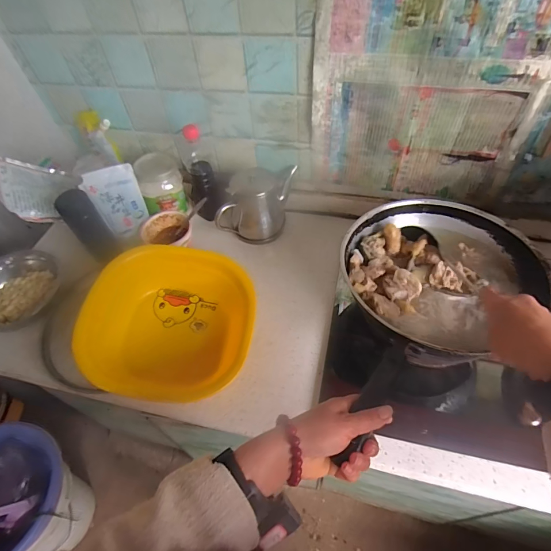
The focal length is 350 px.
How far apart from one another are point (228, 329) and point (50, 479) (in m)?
0.67

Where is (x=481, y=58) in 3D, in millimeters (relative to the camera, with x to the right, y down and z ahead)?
(335, -353, 576)

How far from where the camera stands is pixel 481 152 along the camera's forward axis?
0.69 m

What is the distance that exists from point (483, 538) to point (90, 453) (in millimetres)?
1329

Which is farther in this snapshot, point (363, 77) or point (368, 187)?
point (368, 187)

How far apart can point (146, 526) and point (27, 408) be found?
1.41 m

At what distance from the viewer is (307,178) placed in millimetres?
816

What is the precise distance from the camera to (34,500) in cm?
89.3

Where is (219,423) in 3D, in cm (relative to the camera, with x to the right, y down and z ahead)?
(-9.5, 25.0, 60.1)

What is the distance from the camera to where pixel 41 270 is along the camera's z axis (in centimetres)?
78.9

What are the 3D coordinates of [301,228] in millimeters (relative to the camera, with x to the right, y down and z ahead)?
(60, -110, 832)

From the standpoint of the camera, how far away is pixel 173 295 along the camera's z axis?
722 mm

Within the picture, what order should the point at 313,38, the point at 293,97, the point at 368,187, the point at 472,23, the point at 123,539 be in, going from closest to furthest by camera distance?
the point at 123,539 → the point at 472,23 → the point at 313,38 → the point at 293,97 → the point at 368,187

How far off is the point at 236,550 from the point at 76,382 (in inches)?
18.67

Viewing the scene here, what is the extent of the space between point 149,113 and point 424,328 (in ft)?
2.43

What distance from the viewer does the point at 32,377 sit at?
0.65 m

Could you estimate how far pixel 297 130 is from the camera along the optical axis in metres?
0.75

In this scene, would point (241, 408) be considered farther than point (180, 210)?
No

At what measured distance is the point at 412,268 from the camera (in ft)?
1.96

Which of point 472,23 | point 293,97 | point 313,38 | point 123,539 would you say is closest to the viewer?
point 123,539

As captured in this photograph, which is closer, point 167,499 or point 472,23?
point 167,499

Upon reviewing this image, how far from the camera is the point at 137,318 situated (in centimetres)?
67.1

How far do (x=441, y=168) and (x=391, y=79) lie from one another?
0.22 m
